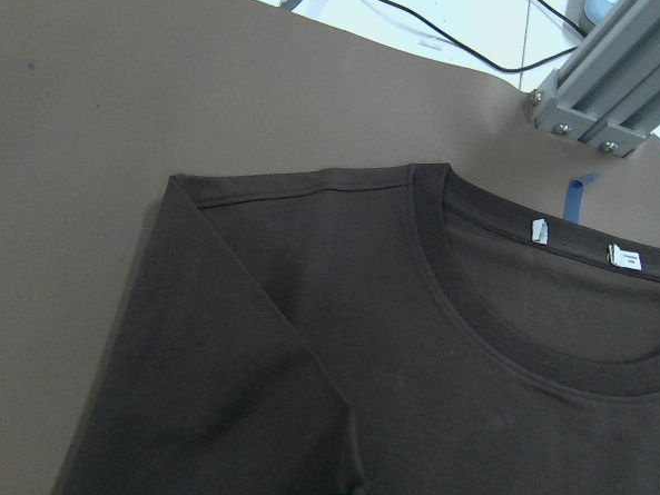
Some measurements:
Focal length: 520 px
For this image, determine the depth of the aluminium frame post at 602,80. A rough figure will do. I'd say 29 cm.
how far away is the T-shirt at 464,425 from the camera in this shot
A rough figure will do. About 25 cm from the camera.
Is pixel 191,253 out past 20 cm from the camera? Yes.
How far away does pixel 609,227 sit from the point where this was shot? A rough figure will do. Roughly 32 cm from the viewpoint.
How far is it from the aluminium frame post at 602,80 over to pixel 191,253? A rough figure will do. Around 24 cm, point to point.
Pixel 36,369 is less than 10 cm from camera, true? No.
